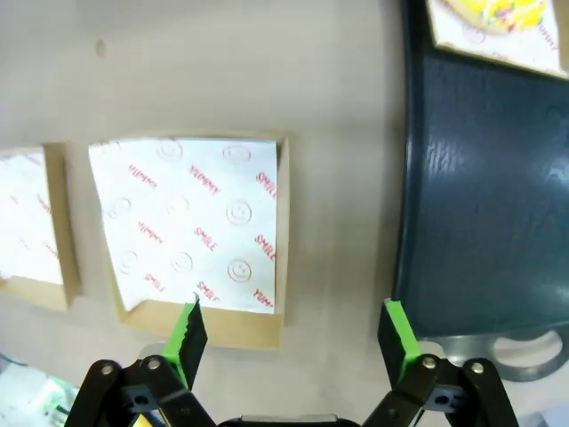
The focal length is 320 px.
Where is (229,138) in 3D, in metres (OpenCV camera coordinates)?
(-0.035, -0.052, 0.199)

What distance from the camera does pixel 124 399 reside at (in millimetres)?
83

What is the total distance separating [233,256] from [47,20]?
0.28 m

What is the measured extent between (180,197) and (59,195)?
0.12 metres

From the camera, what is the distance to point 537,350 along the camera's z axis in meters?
0.21

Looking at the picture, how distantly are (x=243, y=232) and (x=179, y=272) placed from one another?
0.205 ft

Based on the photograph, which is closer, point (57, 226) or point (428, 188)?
point (428, 188)

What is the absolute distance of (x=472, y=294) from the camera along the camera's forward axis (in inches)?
8.41

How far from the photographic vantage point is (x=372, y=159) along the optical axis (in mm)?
205

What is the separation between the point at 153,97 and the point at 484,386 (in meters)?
0.25

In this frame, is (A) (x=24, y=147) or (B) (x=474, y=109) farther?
(A) (x=24, y=147)

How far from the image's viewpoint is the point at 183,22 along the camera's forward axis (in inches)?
7.64

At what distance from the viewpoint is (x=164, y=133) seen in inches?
8.46

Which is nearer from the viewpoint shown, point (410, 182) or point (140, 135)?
point (410, 182)

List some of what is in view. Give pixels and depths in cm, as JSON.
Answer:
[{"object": "yellow donut", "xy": [498, 13], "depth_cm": 13.5}]

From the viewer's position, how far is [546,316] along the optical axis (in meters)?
0.21

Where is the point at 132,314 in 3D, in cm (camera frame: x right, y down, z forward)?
(-12.3, 7.6, 23.4)

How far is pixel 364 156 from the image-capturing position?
0.20 meters
